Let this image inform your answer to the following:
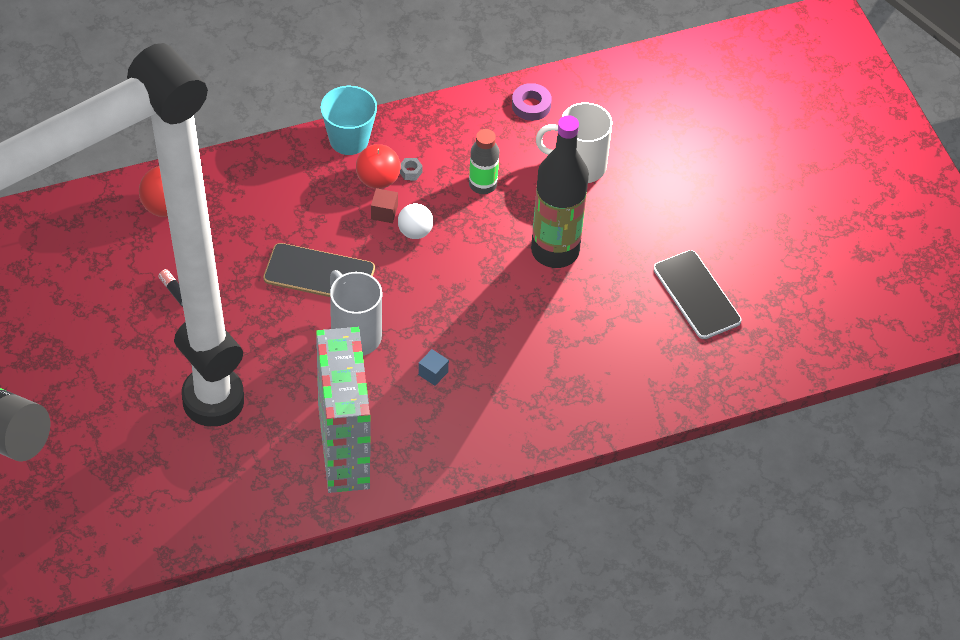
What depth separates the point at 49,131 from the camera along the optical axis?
3.005m

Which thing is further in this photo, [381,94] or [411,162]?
[381,94]

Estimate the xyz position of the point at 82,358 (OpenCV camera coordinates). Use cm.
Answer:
(-59.3, 5.7, 365.5)

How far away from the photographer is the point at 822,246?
3.833m

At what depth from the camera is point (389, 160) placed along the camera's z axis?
12.542ft

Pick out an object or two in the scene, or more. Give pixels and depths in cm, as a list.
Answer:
- phone (697, 294): 375.9 cm
- cup (349, 118): 392.5 cm

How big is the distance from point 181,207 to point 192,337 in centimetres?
31.4

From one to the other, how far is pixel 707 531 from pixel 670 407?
2.535ft

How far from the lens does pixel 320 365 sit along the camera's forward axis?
11.248 ft

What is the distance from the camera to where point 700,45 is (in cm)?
406.9

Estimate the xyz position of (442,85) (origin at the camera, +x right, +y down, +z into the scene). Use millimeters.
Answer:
(-76, -474, 4954)

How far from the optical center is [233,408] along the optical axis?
3576 millimetres

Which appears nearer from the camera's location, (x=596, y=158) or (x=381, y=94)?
(x=596, y=158)

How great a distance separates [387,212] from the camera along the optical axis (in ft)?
12.490

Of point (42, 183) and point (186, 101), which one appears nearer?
point (186, 101)

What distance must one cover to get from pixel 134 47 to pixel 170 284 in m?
1.376

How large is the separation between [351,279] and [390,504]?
350mm

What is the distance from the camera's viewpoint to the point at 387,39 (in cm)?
502.1
